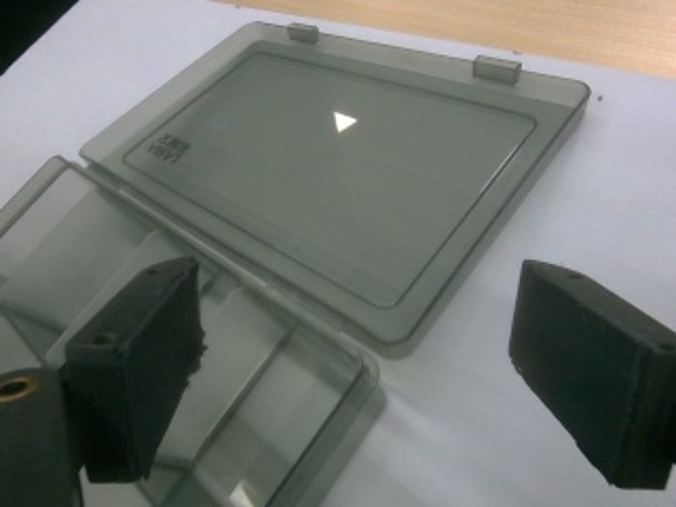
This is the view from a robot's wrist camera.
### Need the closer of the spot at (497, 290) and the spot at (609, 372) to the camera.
The spot at (609, 372)

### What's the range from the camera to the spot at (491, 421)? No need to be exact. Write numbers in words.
Fifteen centimetres

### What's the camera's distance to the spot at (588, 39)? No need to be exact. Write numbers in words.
Twenty-four centimetres

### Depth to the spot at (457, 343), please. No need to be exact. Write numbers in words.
Sixteen centimetres

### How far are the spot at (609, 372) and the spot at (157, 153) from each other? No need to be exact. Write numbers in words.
Twenty-five centimetres

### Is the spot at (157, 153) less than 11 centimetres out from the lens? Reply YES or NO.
NO

